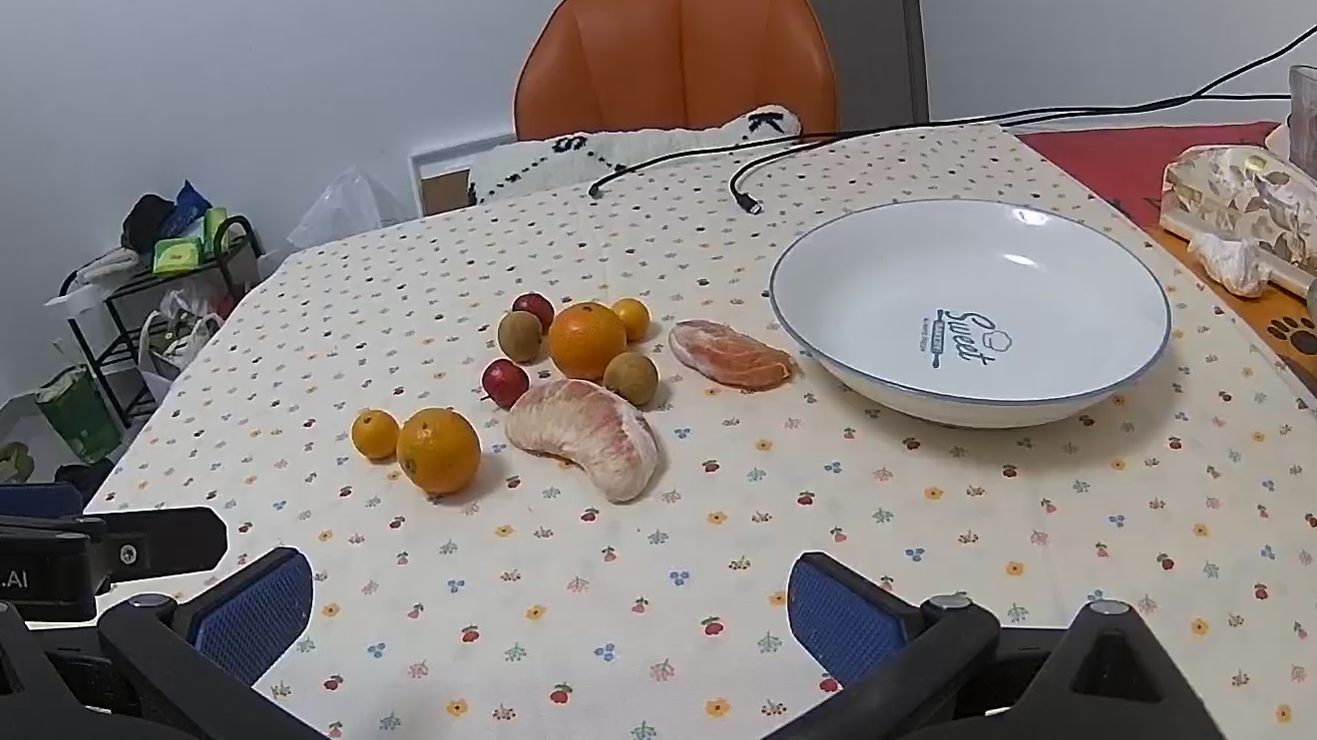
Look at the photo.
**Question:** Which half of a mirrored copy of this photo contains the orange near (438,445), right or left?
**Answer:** right

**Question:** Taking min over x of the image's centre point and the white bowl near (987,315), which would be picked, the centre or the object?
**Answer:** the centre

